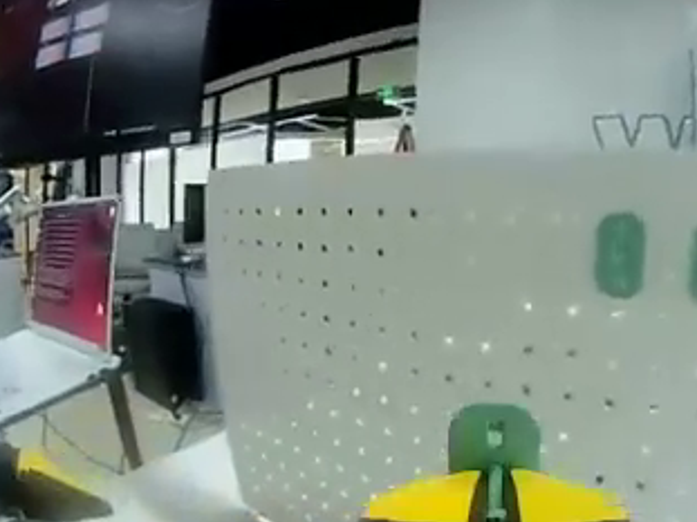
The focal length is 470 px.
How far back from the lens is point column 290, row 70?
451.2 cm.
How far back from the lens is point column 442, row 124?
280.3 cm.
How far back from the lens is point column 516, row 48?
250.7 cm.
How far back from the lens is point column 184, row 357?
262.1 cm.
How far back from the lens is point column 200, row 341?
268.5 cm.
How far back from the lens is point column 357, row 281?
32.9 cm.
